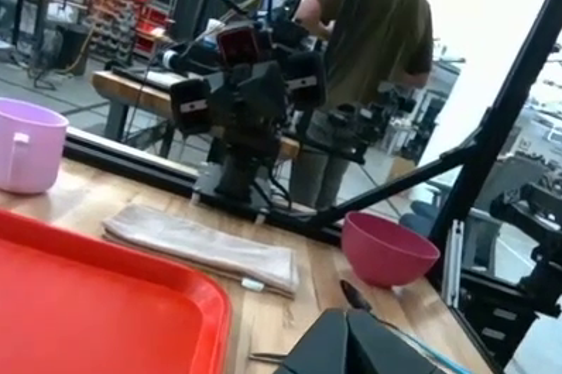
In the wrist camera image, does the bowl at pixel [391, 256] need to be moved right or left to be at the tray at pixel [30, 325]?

left

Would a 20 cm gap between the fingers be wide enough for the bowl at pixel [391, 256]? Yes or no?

yes

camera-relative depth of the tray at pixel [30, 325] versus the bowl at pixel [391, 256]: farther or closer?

closer

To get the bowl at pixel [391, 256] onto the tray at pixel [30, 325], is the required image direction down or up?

down

